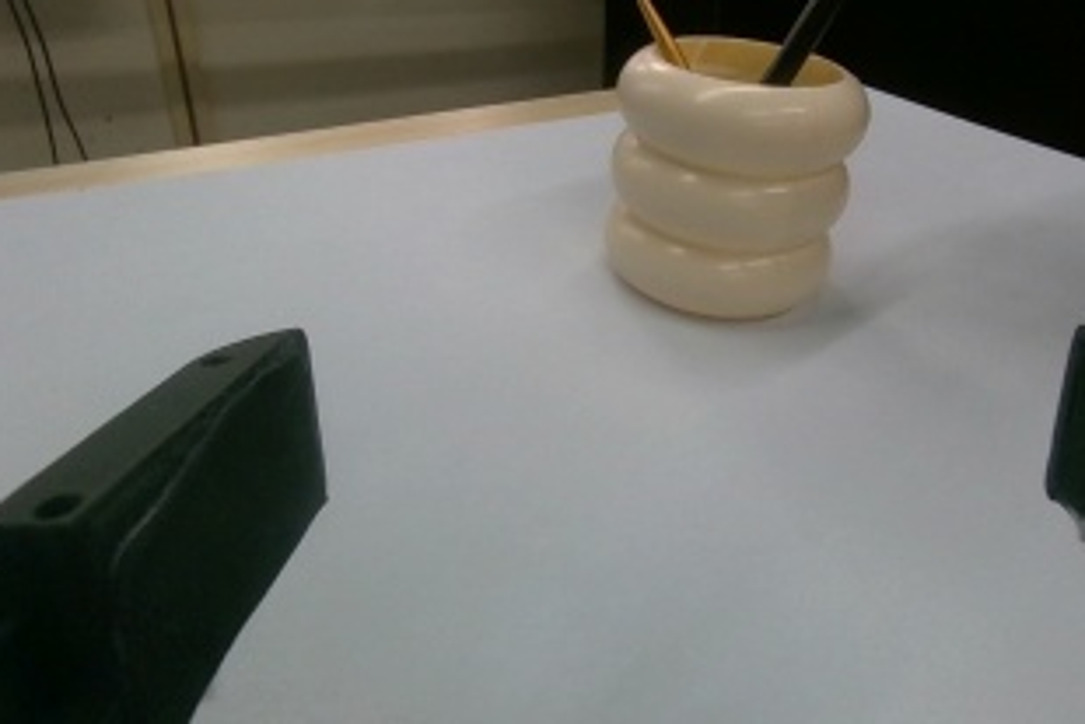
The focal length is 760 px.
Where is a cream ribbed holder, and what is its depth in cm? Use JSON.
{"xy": [736, 148], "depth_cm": 27.9}
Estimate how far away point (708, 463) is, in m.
0.25
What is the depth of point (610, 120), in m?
0.54
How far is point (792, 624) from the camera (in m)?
0.20
